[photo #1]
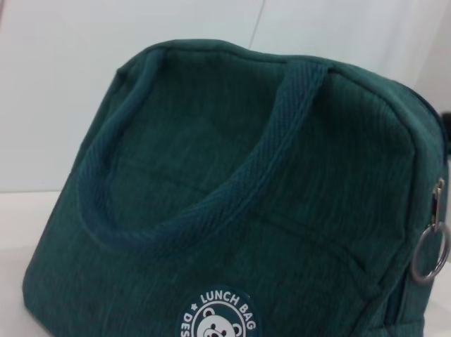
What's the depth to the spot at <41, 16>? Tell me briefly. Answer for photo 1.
Roughly 40.3cm from the viewpoint.
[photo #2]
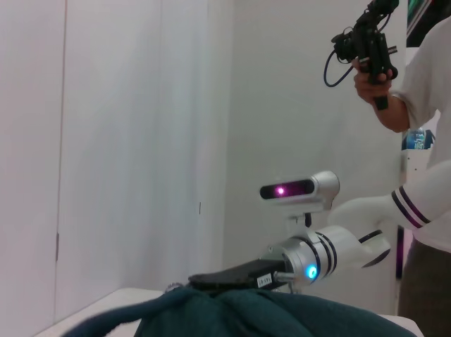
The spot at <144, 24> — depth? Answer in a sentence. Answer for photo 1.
That's 50.1cm.
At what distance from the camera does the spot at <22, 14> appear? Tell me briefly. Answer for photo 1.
About 38.9cm from the camera.
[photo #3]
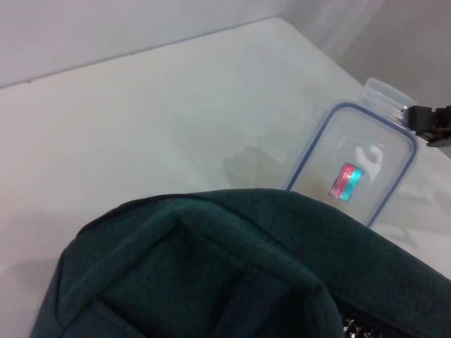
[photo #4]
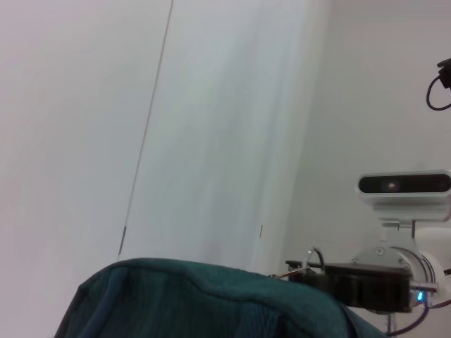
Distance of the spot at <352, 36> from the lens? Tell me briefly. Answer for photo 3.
Looks like 149.7cm.
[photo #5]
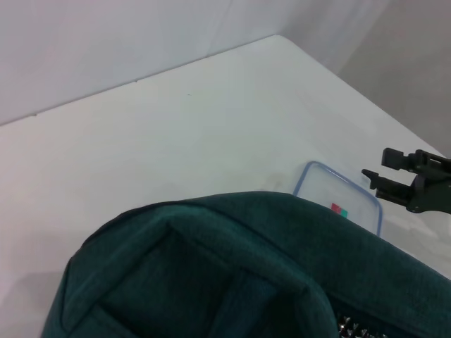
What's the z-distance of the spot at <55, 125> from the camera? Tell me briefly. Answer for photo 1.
About 45.7cm from the camera.
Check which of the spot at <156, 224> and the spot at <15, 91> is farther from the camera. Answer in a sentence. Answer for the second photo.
The spot at <156, 224> is further away.
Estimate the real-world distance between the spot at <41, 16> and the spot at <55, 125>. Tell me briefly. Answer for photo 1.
Around 11.1cm.
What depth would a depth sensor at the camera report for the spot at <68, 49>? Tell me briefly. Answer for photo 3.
40.2cm from the camera.
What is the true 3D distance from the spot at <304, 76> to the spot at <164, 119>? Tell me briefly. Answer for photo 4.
Straight line: 91.3cm.
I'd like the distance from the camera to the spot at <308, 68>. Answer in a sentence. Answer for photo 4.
It's about 155.6cm away.
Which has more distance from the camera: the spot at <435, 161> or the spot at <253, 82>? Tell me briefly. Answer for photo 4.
the spot at <435, 161>
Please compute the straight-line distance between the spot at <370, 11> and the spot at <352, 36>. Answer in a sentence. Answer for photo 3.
It's about 11.5cm.
